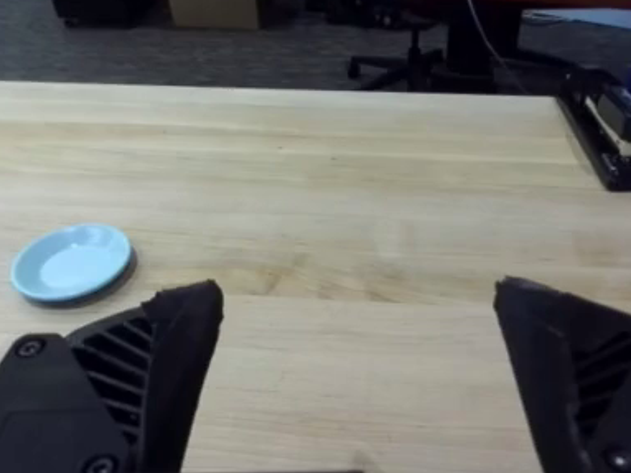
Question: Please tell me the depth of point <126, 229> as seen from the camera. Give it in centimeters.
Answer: Maybe 47.2 cm.

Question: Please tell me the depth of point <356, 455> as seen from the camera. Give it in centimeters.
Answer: Maybe 31.1 cm.

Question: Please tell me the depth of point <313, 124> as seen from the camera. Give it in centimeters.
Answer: Maybe 58.8 cm.

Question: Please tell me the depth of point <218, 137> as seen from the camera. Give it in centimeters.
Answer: Maybe 57.6 cm.

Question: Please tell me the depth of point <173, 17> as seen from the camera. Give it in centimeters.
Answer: Maybe 314.1 cm.

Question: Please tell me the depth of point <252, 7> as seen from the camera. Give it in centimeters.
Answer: Maybe 302.0 cm.

